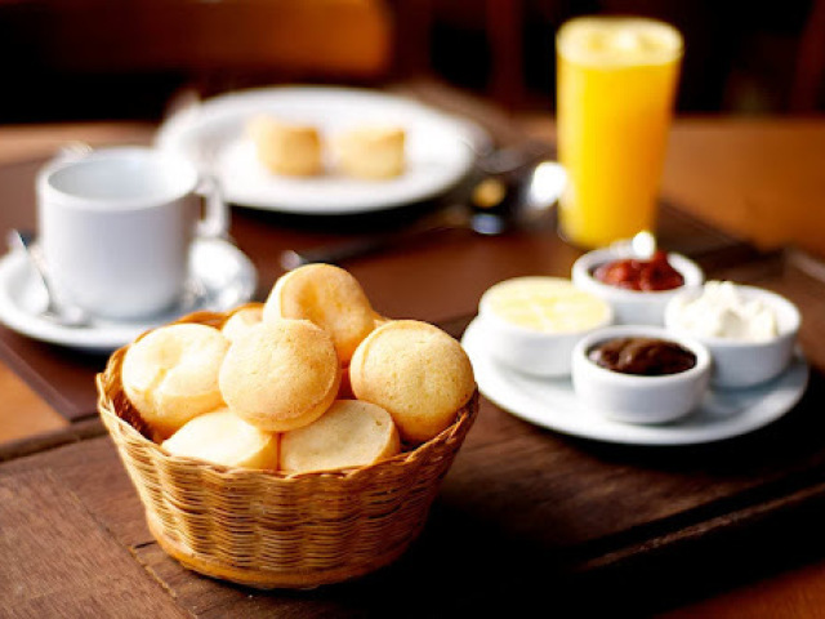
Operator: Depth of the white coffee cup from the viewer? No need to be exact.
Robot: 92cm
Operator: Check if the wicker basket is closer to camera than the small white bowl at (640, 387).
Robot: yep
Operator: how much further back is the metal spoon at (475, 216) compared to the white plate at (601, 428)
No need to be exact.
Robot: 27cm
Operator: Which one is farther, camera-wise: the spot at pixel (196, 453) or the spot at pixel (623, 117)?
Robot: the spot at pixel (623, 117)
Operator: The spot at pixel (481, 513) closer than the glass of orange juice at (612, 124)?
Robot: yep
